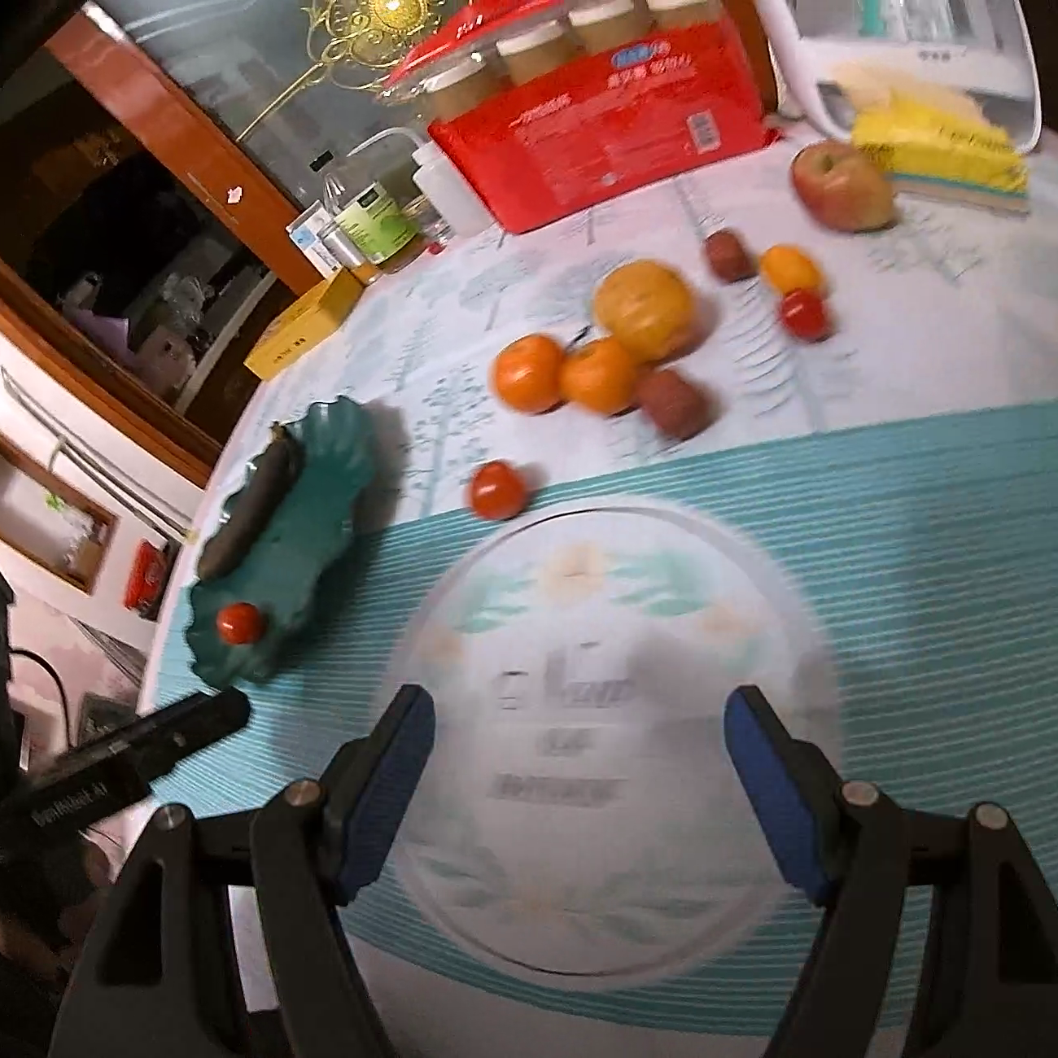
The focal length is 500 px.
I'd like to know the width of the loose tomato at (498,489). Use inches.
~1.2 in
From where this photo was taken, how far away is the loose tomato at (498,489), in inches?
~8.9 in
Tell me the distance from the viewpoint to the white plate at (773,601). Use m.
~0.168 m
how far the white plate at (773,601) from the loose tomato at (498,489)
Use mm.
~131 mm
